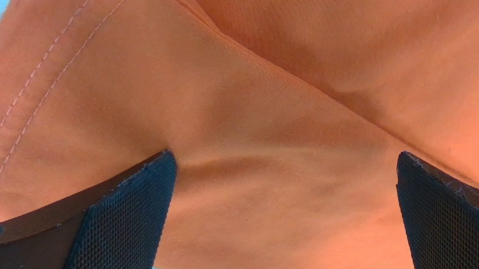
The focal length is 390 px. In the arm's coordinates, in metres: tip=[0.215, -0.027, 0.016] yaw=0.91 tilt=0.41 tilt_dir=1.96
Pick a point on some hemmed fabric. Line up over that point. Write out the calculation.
Hemmed fabric: pixel (284, 114)
Spot straight below the gripper: (279, 146)
Error right in the image ≈ 0.002 m
Error up in the image ≈ 0.014 m
Image right, in the arm's axes = (cos(yaw), sin(yaw)) = (cos(0.91), sin(0.91)) = (0.614, 0.790)
Image up, in the arm's axes = (-sin(yaw), cos(yaw)) = (-0.790, 0.614)
Move = error right × image right + error up × image up = 0.002 × (0.614, 0.790) + 0.014 × (-0.790, 0.614) = (-0.010, 0.010) m
Goal = tip + move = (0.215, -0.027) + (-0.010, 0.010) = (0.205, -0.017) m
Length of the move = √((-0.010)² + 0.010²) = 0.014 m
Lined up before the move (within 0.02 m)? 0.014 < 0.02, so yes
